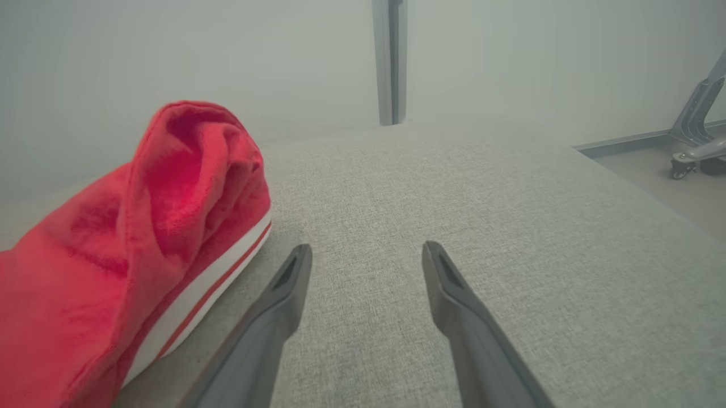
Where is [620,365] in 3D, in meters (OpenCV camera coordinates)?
(0.127, 0.069, 0.132)

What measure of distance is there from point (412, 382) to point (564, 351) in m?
0.080

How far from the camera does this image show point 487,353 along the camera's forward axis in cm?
6.3

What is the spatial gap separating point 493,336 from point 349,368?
0.095 metres

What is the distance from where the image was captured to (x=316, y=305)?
166 millimetres

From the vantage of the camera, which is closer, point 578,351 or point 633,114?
point 578,351

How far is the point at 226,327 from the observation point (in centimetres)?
15.7

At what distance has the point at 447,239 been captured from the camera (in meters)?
0.200

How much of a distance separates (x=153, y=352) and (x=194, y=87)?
57.2 cm

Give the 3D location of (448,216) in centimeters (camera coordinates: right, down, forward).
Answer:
(6.7, -0.8, 21.8)

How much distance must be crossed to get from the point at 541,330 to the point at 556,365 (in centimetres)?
1.9

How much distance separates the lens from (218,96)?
550mm

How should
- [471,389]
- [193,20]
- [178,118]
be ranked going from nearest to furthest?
[471,389] → [178,118] → [193,20]

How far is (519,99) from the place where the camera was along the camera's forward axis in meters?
0.710

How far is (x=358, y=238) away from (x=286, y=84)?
1.626 feet

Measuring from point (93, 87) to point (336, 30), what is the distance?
1.514 feet

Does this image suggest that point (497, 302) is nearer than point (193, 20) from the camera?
Yes

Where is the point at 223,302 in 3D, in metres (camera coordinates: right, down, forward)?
(-0.084, 0.046, 0.169)

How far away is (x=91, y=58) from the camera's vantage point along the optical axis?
1.516 feet

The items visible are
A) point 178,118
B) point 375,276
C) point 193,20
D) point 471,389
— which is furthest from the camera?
point 193,20

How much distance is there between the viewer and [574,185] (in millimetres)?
242

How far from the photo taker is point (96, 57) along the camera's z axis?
0.462m

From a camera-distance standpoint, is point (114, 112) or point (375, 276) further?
point (114, 112)
